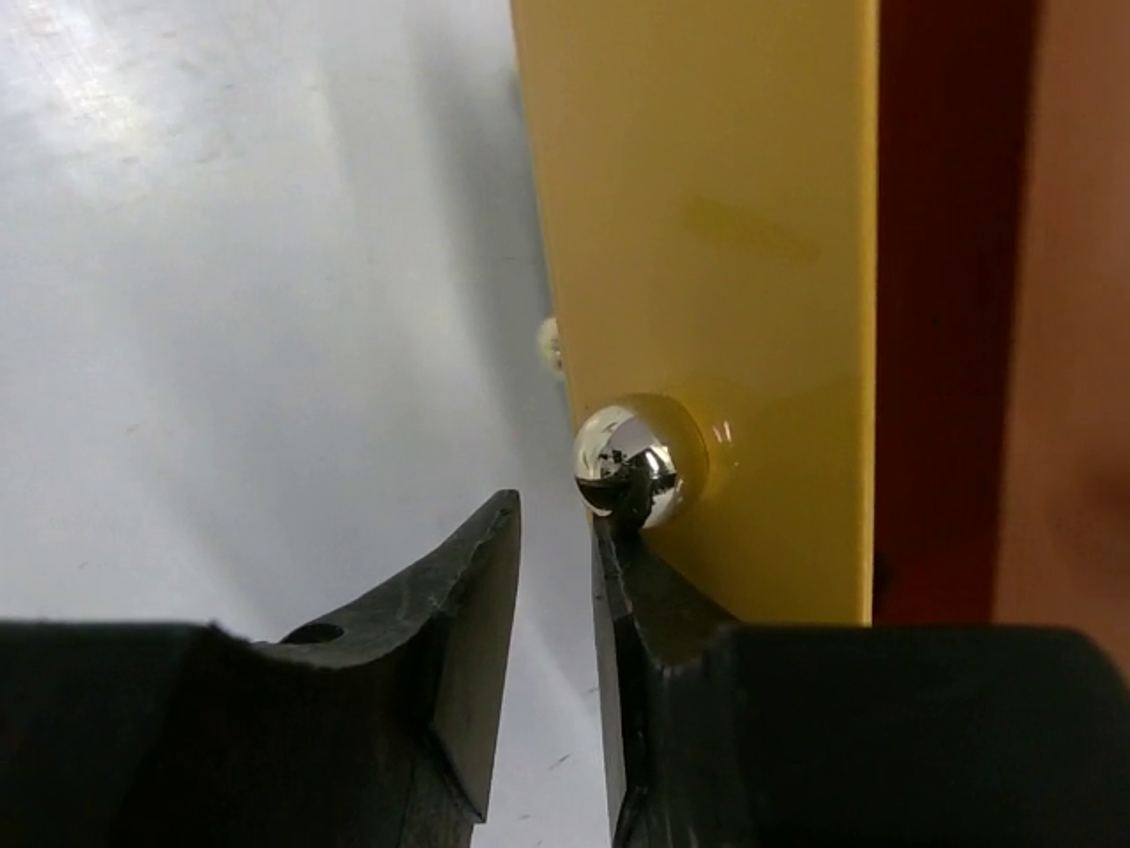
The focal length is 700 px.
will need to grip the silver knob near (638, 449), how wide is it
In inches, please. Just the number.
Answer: 0.8
